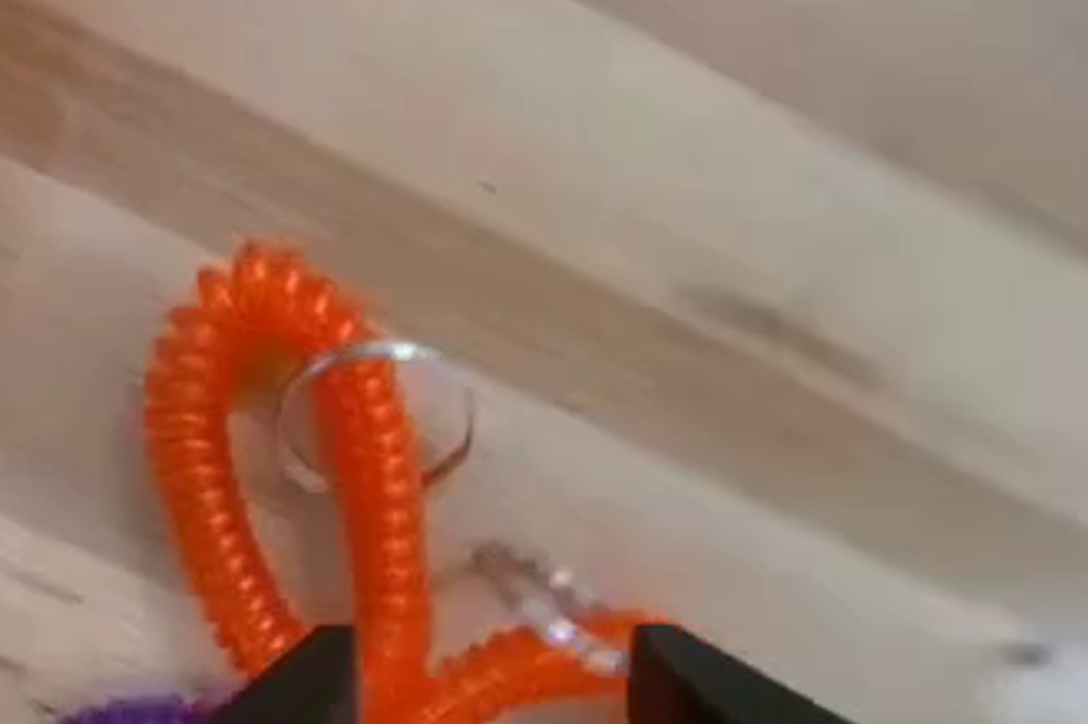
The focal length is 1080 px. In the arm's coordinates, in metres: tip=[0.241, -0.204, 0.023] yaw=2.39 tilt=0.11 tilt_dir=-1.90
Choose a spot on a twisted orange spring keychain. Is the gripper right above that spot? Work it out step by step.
Twisted orange spring keychain: at (385, 600)
Spot straight below the gripper: (500, 555)
Offset right in the picture ≈ -0.015 m
Offset up in the picture ≈ -0.003 m
Picture right, in the arm's axes = (cos(yaw), sin(yaw)) = (cos(2.39), sin(2.39)) = (-0.731, 0.683)
Picture up, in the arm's axes = (-sin(yaw), cos(yaw)) = (-0.683, -0.731)
Move = offset right × picture right + offset up × picture up = -0.015 × (-0.731, 0.683) + (-0.003) × (-0.683, -0.731) = (0.013, -0.008) m
New position = tip + move = (0.241, -0.204) + (0.013, -0.008) = (0.254, -0.212) m
Distance to move = √(0.013² + (-0.008)²) = 0.015 m
Lined up (within 0.02 m)? 0.015 < 0.02, so yes
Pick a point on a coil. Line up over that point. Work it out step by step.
Coil: at (401, 662)
Spot straight below the gripper: (500, 555)
Offset right in the picture ≈ -0.012 m
Offset up in the picture ≈ -0.012 m
Picture right, in the arm's axes = (cos(yaw), sin(yaw)) = (cos(2.39), sin(2.39)) = (-0.731, 0.683)
Picture up, in the arm's axes = (-sin(yaw), cos(yaw)) = (-0.683, -0.731)
Move = offset right × picture right + offset up × picture up = -0.012 × (-0.731, 0.683) + (-0.012) × (-0.683, -0.731) = (0.017, 0.001) m
New position = tip + move = (0.241, -0.204) + (0.017, 0.001) = (0.258, -0.203) m
Distance to move = √(0.017² + 0.001²) = 0.017 m
Lined up before the move (within 0.02 m)? 0.017 < 0.02, so yes
